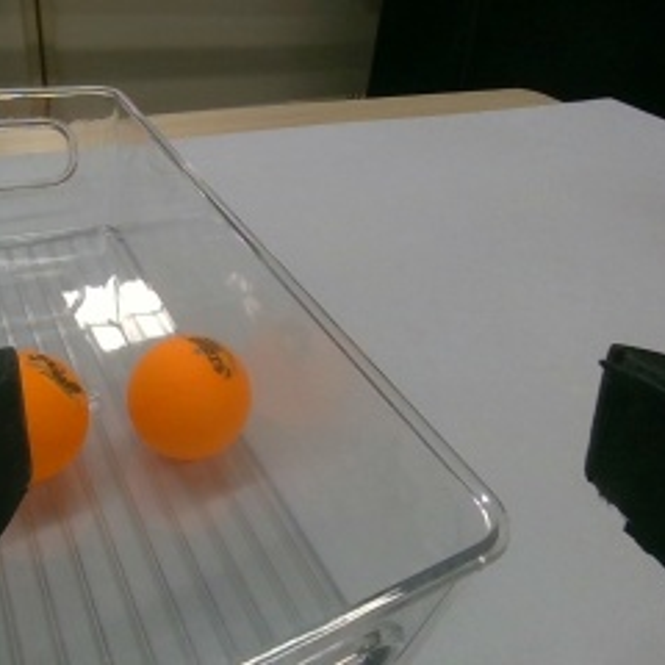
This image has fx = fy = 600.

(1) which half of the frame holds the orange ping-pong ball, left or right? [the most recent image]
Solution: left
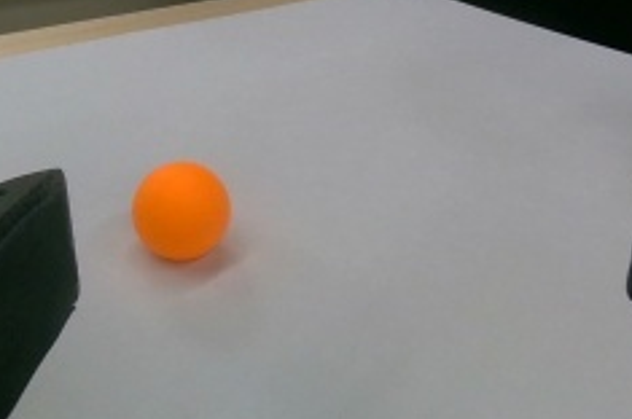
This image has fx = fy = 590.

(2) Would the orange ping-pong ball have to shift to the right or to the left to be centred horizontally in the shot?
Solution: right
